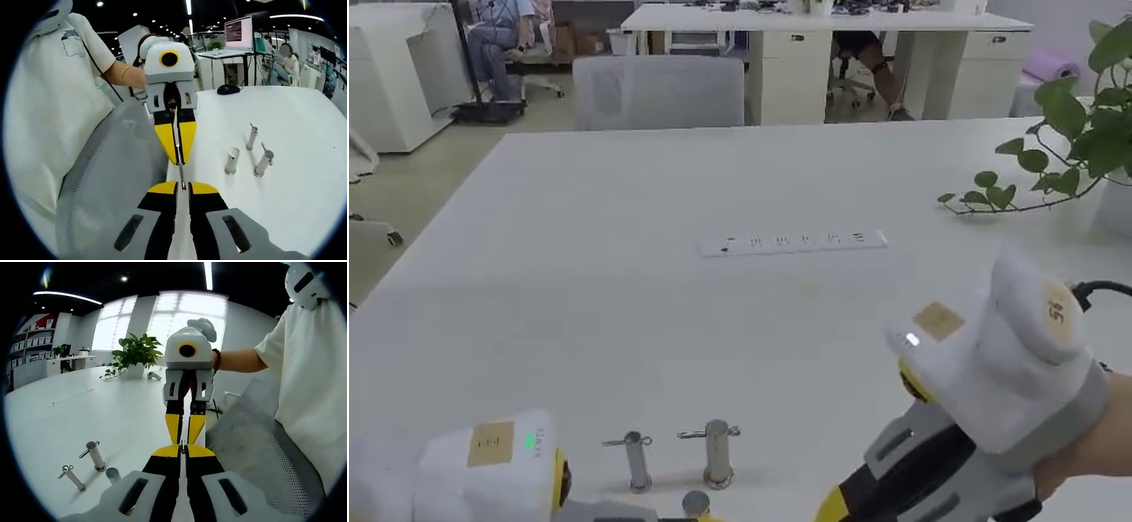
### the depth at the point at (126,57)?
2987 millimeters

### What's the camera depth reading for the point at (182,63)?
142 millimeters

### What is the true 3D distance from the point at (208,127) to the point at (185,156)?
226 millimeters

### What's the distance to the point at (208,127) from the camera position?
329 millimeters

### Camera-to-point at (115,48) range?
3096 millimeters

